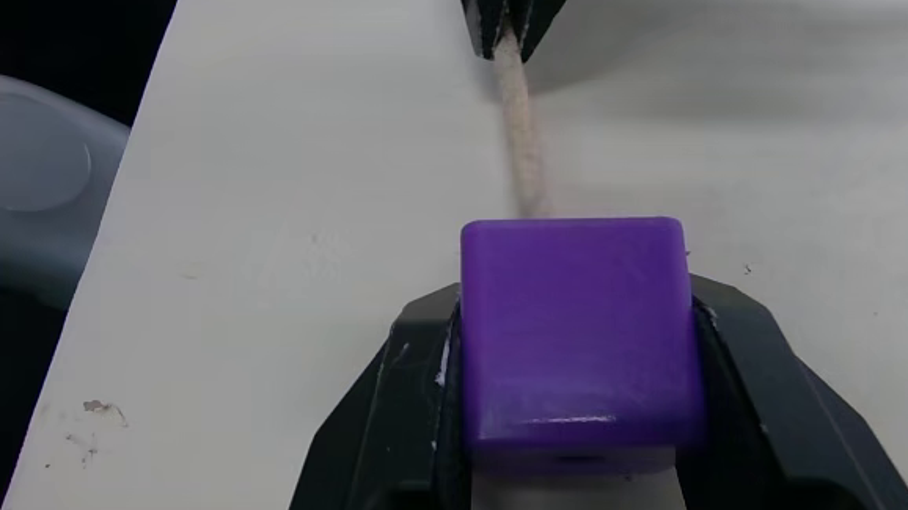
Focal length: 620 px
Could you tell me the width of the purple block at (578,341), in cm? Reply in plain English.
The real-world width of the purple block at (578,341) is close to 2.8 cm.

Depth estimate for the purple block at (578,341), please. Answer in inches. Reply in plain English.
From the lens, the purple block at (578,341) is about 2.9 in away.

